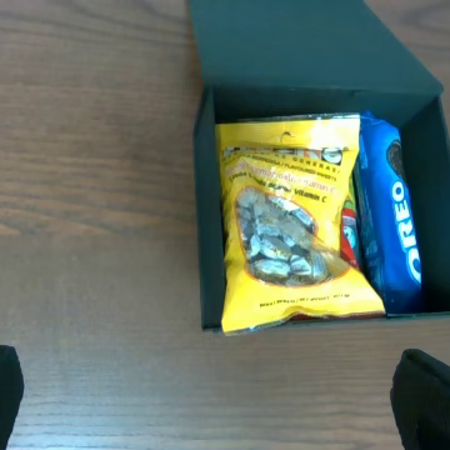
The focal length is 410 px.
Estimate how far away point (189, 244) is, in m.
0.35
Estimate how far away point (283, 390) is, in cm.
33.2
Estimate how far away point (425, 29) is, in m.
0.45
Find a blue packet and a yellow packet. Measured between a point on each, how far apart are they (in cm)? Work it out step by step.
Blue packet: at (391, 256), depth ~ 33.1 cm
Yellow packet: at (289, 160), depth ~ 29.5 cm
Gap across the image ~ 11.7 cm
Depth gap = 33.1 - 29.5 = 3.6 cm
Total distance = sqrt(gap across the image**2 + depth gap**2) = sqrt(11.7**2 + 3.6**2) = 12.2 cm
